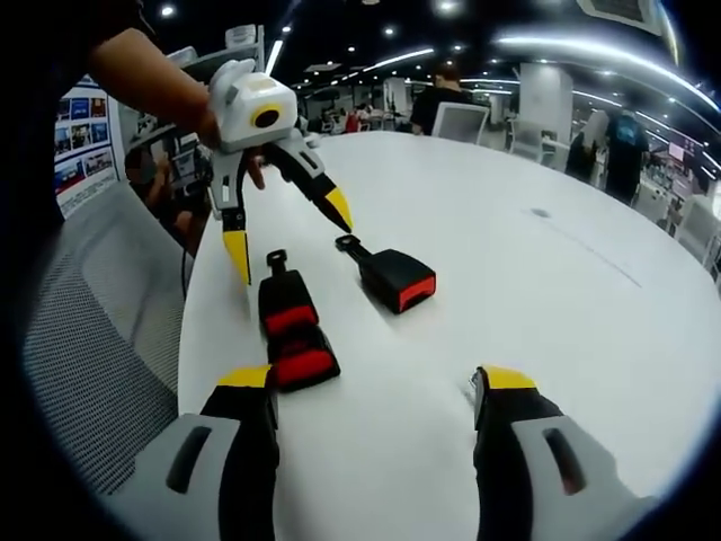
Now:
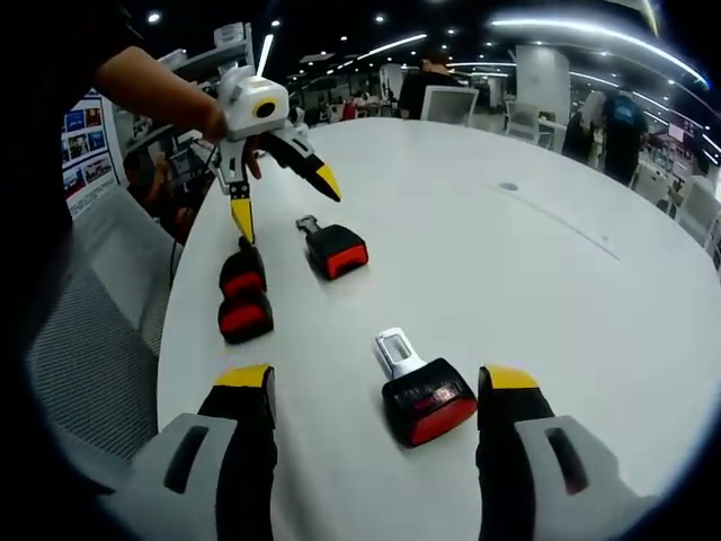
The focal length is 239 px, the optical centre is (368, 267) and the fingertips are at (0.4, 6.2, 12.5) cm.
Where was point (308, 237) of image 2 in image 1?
[359, 261]
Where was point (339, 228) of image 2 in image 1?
[397, 254]
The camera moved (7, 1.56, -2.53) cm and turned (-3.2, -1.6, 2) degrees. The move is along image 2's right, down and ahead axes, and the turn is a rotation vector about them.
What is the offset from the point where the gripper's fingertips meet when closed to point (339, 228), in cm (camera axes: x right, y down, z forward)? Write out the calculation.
Match in image 1: (397, 254)
Lens distortion: small
Without the rotation = (397, 254) rotated by (3.2, 1.6, -2) degrees = (403, 239)
Shift in x = 403 - 339 = 64 px
Pixels from centre = 403 - 368 = 35 px
Depth = (focal length · move right - pixels from centre · move ahead) / shift = (239 · 7 - 35 · (-2.53)) / 64 = (1673 - (-88.55)) / 64 = 1761.55 / 64 = 27.5 cm
Right of the camera = (x - centre x) · depth / focal length = (339 - 368) · 27.5 / 239 = -3.3 cm
Down from the camera = (y - centre y) · depth / focal length = (228 - 267) · 27.5 / 239 = -4.5 cm
Offset = (right, down, depth) - fingertips = (-3.3, -4.5, 27.5) - (0.4, 6.2, 12.5) = (-3.7, -10.7, 15.0) cm
If I closed now, would that point be between the fingertips? no
